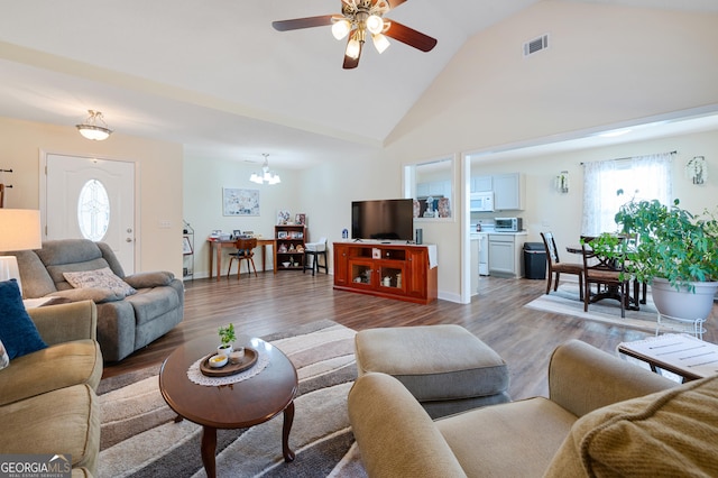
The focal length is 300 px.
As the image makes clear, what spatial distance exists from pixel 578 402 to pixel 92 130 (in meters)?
4.50

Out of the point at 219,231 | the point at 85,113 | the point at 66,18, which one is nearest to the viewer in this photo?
the point at 66,18

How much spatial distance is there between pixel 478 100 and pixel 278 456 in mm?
4328

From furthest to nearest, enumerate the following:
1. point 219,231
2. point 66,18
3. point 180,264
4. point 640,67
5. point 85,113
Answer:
point 219,231 > point 180,264 > point 85,113 > point 640,67 > point 66,18

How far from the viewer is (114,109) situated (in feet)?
10.8

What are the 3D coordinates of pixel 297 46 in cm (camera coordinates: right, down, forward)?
(-65, -205, 314)

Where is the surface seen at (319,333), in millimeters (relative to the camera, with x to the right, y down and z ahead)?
(-398, 946, 2949)

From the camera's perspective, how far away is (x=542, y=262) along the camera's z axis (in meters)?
5.75

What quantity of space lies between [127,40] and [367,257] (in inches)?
148

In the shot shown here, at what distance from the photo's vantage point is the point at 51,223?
381 cm

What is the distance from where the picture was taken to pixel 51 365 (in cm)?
140

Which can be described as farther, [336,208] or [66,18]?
[336,208]

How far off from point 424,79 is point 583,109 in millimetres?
2064

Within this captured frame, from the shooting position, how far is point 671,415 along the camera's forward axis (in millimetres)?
381

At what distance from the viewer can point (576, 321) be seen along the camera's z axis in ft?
11.1

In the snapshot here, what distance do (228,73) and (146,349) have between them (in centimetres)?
284

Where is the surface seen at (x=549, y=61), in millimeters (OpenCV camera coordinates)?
(2142, -2003, 3328)

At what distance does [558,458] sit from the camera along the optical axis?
434 millimetres

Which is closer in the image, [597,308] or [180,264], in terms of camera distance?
[597,308]

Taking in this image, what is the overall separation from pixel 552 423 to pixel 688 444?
88 cm

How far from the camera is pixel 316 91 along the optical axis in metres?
3.75

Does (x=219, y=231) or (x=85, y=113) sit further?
(x=219, y=231)

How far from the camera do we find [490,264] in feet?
20.7
